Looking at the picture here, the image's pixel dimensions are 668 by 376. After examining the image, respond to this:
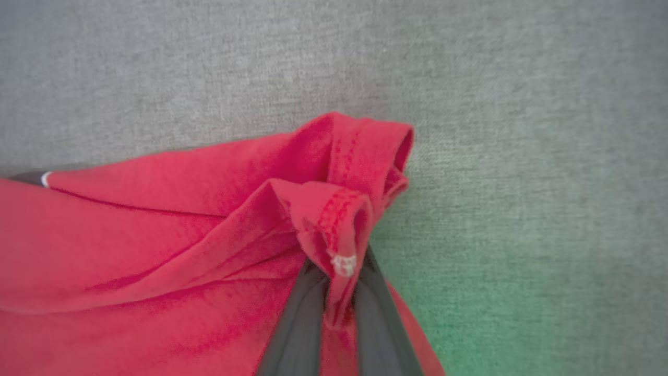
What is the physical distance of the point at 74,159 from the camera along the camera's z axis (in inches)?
4.36

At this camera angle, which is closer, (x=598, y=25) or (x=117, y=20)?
(x=598, y=25)

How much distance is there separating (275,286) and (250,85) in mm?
76

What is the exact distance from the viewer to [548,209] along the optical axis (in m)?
0.082

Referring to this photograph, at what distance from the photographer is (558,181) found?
82mm

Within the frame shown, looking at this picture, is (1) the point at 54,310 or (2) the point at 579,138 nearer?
(2) the point at 579,138

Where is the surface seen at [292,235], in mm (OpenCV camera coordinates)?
(-14, 17, 91)

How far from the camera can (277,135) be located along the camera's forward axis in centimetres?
8.7

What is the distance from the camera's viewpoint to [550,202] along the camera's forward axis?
0.270 ft

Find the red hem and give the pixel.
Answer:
(340, 230)

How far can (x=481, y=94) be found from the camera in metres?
0.085

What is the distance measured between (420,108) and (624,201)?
0.234 ft

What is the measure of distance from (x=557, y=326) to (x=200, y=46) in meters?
0.164

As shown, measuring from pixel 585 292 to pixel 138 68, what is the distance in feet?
0.609

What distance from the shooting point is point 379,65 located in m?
0.090

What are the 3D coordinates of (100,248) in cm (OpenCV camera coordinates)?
(-9.7, 2.6, 10.4)

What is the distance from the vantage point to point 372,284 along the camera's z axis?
69 millimetres
